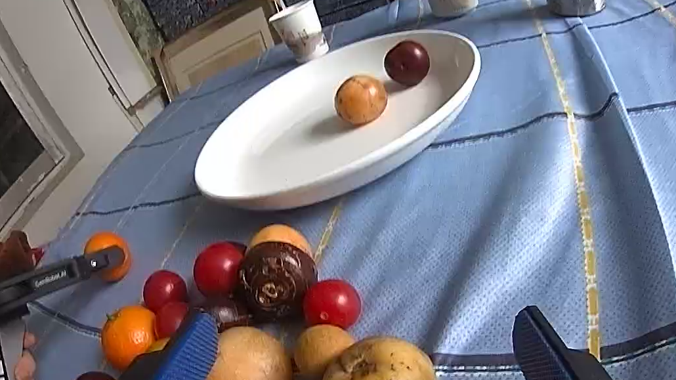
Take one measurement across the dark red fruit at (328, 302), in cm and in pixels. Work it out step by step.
Real span ≈ 2.6 cm
Edges: (303, 300), (361, 305)
Span in the image = √((361 - 303)² + (305 - 300)²) = 58 px
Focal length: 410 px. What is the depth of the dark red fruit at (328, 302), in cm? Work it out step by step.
Distance = focal length · real span / span in the image = 410 · 2.6 / 58 = 18.4 cm
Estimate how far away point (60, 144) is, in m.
1.21
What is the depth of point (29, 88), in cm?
105.9
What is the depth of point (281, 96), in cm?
41.5
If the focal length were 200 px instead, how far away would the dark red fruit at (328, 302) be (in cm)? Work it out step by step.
Distance = focal length · real span / span in the image = 200 · 2.6 / 58 = 9.0 cm
